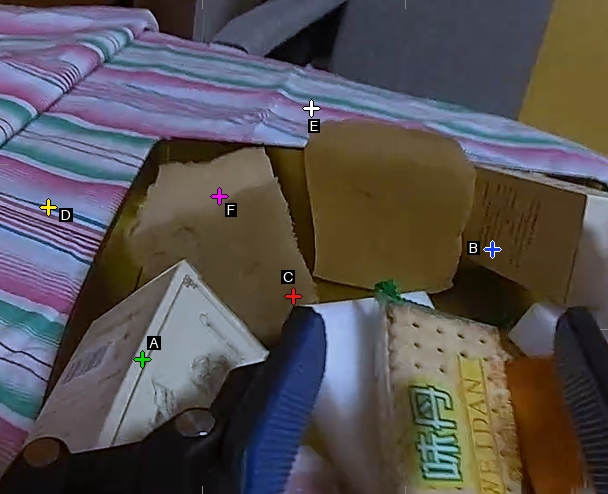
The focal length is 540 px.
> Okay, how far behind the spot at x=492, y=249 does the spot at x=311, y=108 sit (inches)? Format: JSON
{"result_in": 7.8}
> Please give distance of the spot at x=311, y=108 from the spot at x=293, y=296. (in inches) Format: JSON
{"result_in": 10.1}
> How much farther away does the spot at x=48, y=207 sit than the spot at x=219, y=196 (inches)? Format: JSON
{"result_in": 4.2}
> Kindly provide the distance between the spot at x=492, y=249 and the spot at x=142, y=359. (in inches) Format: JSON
{"result_in": 6.6}
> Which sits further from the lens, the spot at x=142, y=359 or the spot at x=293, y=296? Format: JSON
{"result": "spot at x=293, y=296"}
